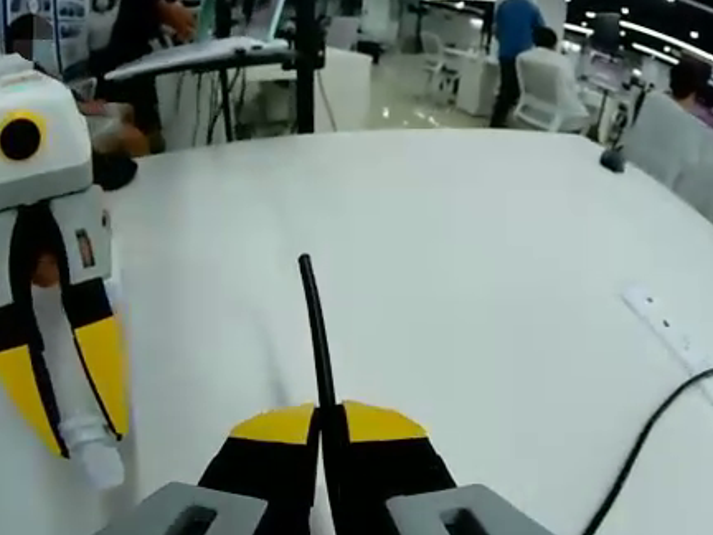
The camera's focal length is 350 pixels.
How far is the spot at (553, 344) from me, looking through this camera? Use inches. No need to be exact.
9
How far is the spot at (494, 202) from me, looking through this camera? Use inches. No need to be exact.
15
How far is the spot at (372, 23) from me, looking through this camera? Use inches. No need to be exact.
183
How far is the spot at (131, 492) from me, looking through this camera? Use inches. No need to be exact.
5
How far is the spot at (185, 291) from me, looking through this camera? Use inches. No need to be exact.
9
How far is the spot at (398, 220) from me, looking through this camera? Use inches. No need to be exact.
13
